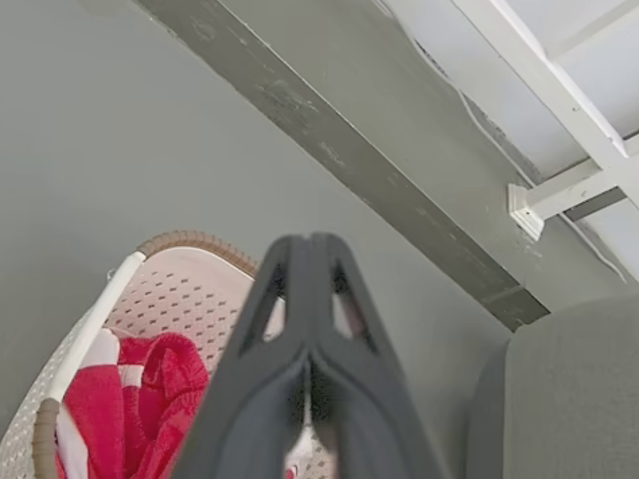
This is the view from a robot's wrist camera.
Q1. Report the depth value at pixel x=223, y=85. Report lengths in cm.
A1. about 77.2 cm

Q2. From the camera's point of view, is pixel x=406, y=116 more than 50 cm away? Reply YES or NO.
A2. YES

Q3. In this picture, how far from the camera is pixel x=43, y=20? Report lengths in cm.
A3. about 62.3 cm

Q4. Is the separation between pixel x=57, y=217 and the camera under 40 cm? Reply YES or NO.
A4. NO

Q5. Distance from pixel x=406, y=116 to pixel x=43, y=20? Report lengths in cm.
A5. about 49.0 cm

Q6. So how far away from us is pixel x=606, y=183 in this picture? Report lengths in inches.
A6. about 37.5 in

